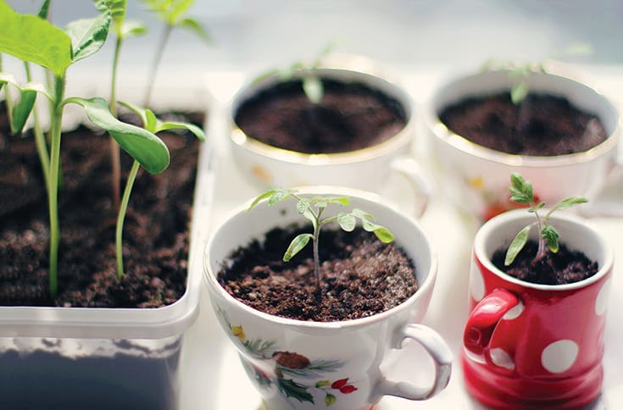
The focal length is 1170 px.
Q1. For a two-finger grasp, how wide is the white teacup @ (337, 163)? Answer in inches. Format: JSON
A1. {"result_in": 3.4}

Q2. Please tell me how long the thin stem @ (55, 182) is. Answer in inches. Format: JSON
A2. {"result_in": 3.4}

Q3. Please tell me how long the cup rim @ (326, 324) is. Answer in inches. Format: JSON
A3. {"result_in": 3.5}

